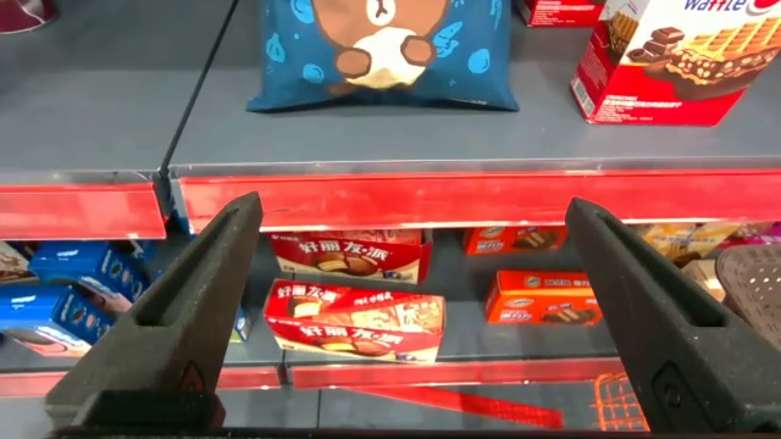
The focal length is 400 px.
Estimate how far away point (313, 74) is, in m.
0.27
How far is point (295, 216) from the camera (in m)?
0.28
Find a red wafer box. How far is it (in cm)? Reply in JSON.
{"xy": [330, 318], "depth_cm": 53.5}
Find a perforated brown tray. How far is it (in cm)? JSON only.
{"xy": [749, 262], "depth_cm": 30.0}
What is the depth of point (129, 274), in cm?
63.4
